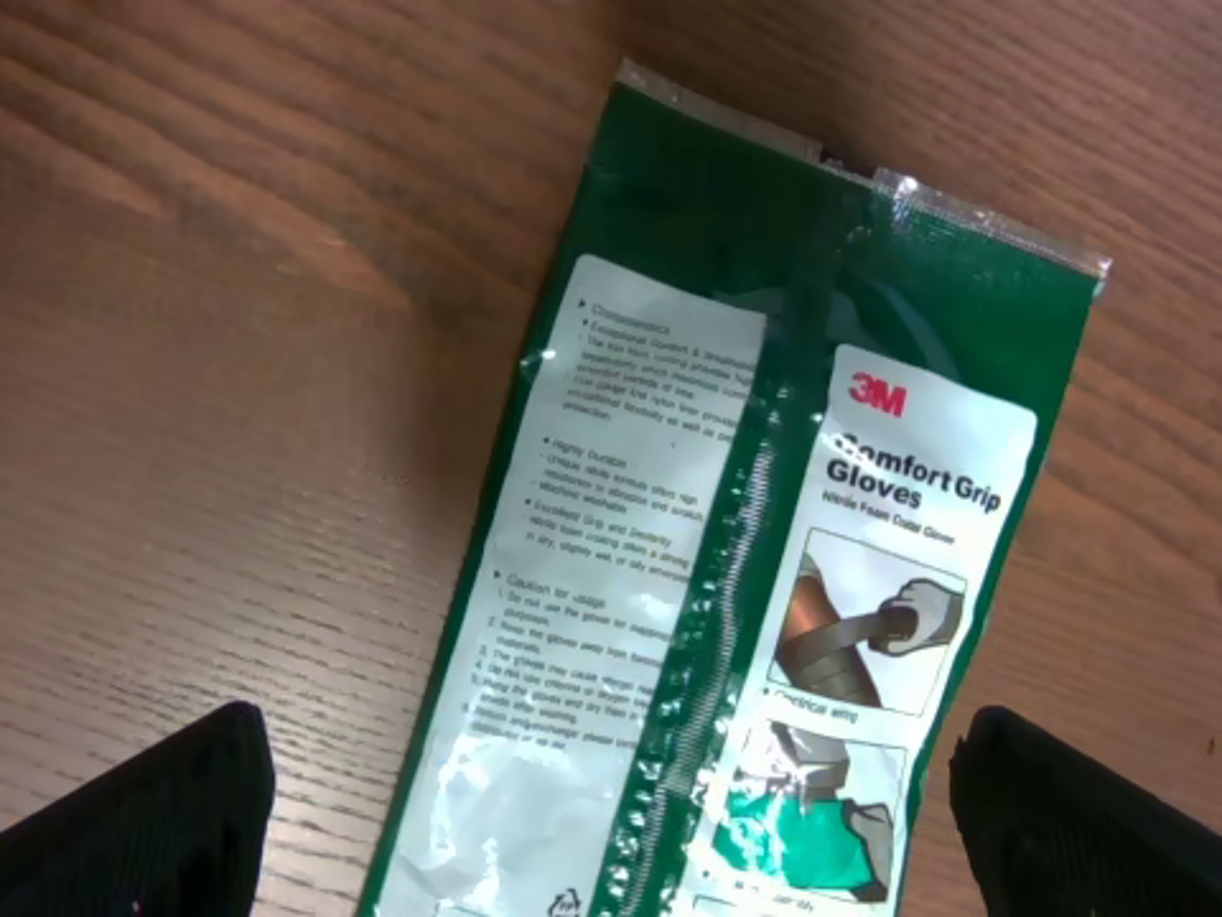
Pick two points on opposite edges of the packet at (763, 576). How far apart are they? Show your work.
Actual size ≈ 13.4 cm
Endpoints: (486, 485), (972, 645)
Size in the image = sqrt((972 - 486)^2 + (645 - 485)^2) = 512 px
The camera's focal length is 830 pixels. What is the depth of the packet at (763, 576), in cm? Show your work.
Depth = focal length * actual size / size in the image = 830 * 13.4 / 512 = 21.7 cm
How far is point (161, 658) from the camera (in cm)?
19.6
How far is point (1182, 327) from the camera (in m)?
0.238
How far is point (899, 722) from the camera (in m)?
0.211
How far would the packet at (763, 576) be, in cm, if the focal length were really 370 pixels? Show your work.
Depth = focal length * actual size / size in the image = 370 * 13.4 / 512 = 9.7 cm
